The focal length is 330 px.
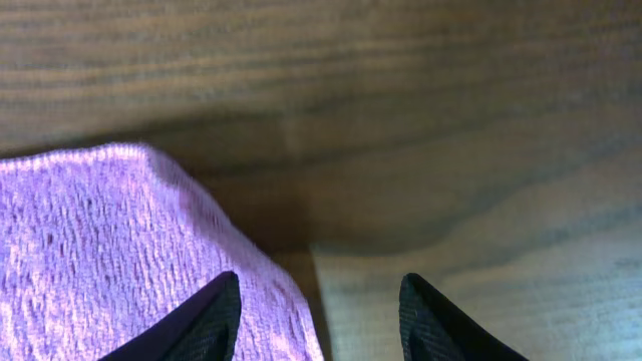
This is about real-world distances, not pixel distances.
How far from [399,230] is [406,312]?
3.3 centimetres

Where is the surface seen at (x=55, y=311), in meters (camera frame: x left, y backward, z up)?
(0.093, -0.114, -0.047)

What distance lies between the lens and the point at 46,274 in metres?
0.11

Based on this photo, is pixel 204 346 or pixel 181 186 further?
pixel 181 186

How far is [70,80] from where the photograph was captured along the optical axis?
0.11m

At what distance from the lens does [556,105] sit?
0.12m

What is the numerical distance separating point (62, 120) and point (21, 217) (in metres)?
0.04

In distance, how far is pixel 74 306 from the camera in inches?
4.48

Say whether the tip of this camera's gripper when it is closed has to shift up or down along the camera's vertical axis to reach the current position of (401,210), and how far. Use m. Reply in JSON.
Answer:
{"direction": "up", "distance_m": 0.024}

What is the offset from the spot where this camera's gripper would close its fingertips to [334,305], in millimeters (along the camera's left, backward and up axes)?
(-6, -23, -11)

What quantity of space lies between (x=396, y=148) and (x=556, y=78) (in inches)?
2.48

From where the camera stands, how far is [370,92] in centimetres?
11.4

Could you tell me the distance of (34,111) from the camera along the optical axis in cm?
11.1

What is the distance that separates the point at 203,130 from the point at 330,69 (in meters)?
0.05

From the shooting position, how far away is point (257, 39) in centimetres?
11.2

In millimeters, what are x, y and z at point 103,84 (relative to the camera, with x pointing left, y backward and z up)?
(74, -111, 33)

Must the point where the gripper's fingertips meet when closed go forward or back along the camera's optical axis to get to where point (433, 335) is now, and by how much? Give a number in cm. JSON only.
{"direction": "back", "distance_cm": 2.5}

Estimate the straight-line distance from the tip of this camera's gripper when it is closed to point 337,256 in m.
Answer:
0.02

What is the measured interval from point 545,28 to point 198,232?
0.466 ft

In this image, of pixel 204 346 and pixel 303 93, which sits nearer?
pixel 204 346

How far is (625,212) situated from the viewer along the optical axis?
4.69 inches

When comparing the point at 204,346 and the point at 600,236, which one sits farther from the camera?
the point at 600,236

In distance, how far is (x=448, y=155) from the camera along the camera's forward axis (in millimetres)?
116

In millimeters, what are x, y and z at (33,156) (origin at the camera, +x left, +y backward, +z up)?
(99, -112, 8)

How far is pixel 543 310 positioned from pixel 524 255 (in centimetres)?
2.3
